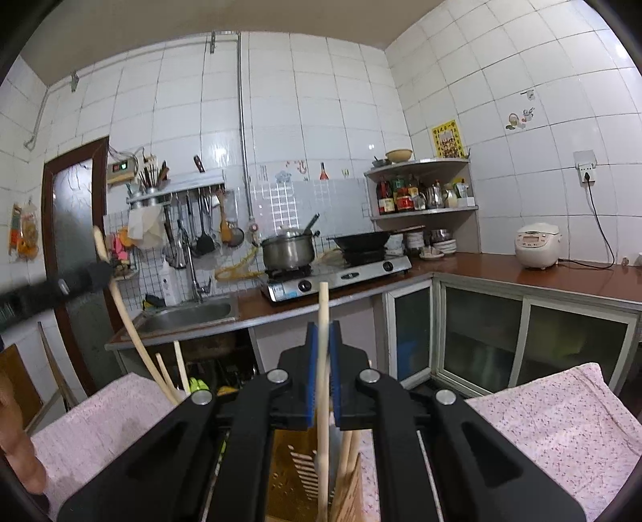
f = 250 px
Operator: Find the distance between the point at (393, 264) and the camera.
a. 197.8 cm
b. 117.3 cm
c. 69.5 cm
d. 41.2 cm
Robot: b
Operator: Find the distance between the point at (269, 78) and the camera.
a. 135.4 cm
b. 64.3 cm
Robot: a
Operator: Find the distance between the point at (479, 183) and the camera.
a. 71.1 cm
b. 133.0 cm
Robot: b
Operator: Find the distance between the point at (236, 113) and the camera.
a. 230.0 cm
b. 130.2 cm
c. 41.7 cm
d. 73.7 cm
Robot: b
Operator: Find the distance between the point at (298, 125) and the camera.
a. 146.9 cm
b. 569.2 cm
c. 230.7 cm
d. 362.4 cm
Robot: a
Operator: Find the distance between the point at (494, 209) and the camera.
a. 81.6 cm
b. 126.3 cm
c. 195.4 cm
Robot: b
